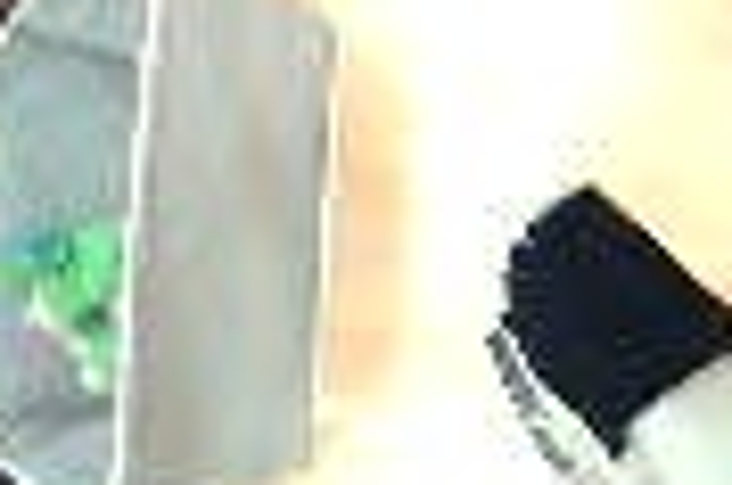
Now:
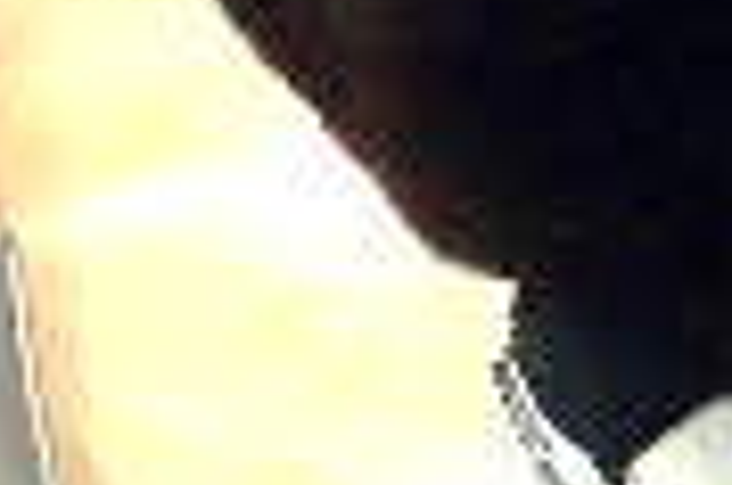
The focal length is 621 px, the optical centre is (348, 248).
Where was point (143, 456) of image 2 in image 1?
[467, 139]
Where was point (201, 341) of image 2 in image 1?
[550, 49]
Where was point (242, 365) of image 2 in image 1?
[582, 55]
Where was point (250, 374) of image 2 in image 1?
[588, 58]
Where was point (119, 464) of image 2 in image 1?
[432, 156]
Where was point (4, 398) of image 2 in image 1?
[316, 126]
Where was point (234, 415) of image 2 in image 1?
[569, 85]
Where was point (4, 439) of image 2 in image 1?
[310, 154]
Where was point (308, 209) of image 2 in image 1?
out of view
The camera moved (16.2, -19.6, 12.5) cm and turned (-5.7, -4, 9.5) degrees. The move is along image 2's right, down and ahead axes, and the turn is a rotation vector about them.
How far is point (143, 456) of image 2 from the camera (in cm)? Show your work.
Same point in image 1: (467, 139)
Lens distortion: too large to triangulate
Depth: about 23.0 cm
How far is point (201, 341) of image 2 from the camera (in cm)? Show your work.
Same point in image 1: (550, 49)
Lens distortion: too large to triangulate
Depth: about 19.3 cm
